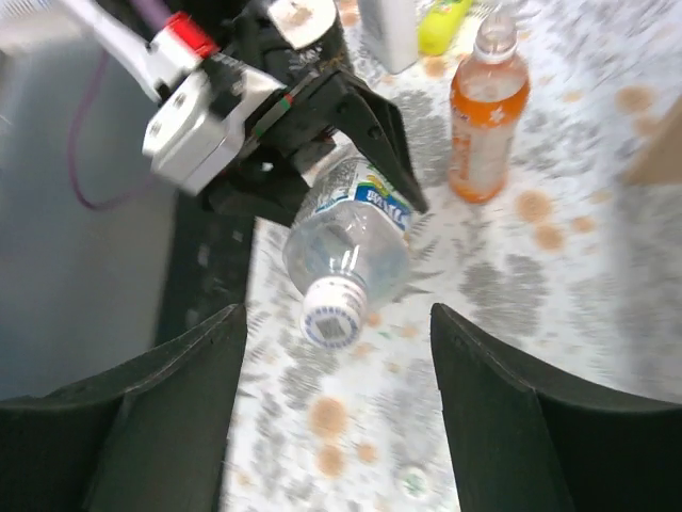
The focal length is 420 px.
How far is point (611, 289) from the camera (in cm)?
42.4
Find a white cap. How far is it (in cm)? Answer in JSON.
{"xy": [335, 303], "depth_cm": 18.5}
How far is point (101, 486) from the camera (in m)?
0.064
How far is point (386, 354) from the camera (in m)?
0.454
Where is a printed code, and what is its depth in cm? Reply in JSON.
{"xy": [330, 328], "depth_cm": 18.9}
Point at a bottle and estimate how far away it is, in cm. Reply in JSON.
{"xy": [491, 82], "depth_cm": 32.0}
